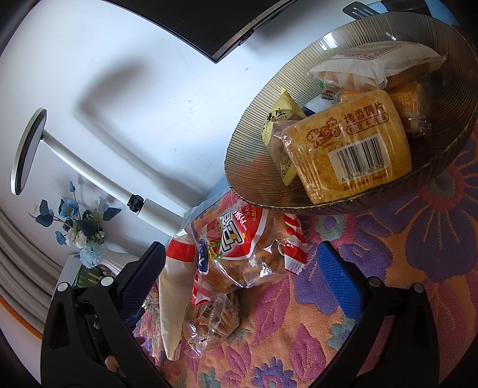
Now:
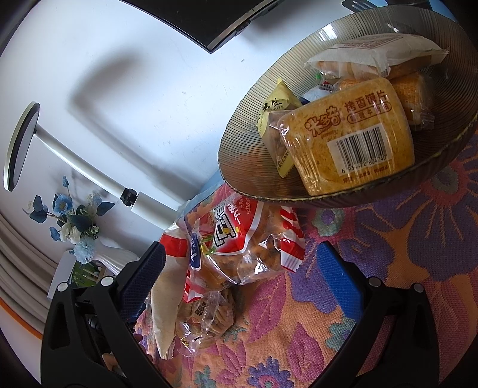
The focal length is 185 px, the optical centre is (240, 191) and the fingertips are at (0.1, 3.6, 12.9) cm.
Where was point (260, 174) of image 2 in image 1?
[265, 182]
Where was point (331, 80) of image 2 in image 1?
[333, 89]
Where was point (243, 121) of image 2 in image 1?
[248, 130]
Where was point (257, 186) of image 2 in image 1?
[262, 194]
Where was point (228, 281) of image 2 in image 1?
[235, 284]
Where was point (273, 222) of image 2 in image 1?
[277, 228]
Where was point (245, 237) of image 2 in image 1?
[251, 243]
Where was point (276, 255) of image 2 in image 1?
[280, 259]
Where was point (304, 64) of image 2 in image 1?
[306, 73]
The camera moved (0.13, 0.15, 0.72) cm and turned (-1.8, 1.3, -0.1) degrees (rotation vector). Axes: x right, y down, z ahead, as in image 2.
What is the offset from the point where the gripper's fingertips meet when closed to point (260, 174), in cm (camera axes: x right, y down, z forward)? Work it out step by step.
Same point in image 1: (265, 182)
Lens distortion: small
Corrected for the turn = (265, 182) rotated by (1.8, -1.3, 0.1) degrees = (261, 176)
Disparity in y = 176 - 174 = 2 px, too small to triangulate
Estimated depth ≈ 16.4 cm
Right of the camera = (x - centre x) · depth / focal length = (260 - 240) · 16.4 / 185 = 1.8 cm
Down from the camera = (y - centre y) · depth / focal length = (174 - 191) · 16.4 / 185 = -1.5 cm
Offset = (right, down, depth) - fingertips = (1.8, -1.5, 16.4) - (0.1, 3.6, 12.9) = (1.7, -5.1, 3.5) cm
Would closing now pinch that exact spot? no
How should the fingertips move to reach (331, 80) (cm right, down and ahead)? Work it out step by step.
Same point in image 1: (333, 89)
Lens distortion: too large to triangulate
Estimated depth ≈ 16.4 cm
Right of the camera ≈ 10.5 cm
Down from the camera ≈ -12.8 cm
Offset = (right, down, depth) - fingertips = (10.5, -12.8, 16.4) - (0.1, 3.6, 12.9) = (10.4, -16.4, 3.5) cm
Would closing now pinch that exact spot? no
